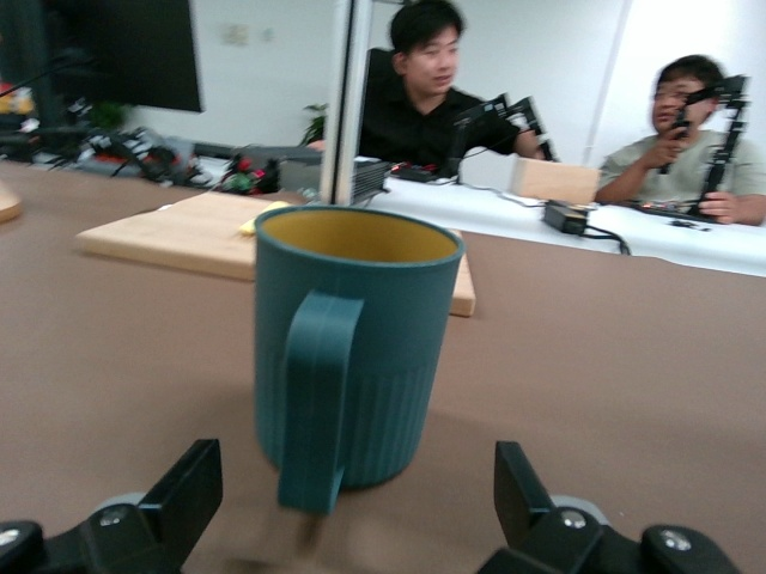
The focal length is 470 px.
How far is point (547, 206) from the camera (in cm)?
90.6
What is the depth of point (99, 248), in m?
0.379
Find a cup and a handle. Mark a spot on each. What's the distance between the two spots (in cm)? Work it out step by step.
Cup: at (354, 284), depth: about 14.5 cm
Handle: at (320, 337), depth: about 13.2 cm
Difference across the image: about 1.8 cm
Depth difference = 14.5 - 13.2 = 1.3 cm
Distance = sqrt(difference across the image^2 + depth difference^2) = sqrt(1.8^2 + 1.3^2) = 2.2 cm
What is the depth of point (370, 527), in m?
0.169
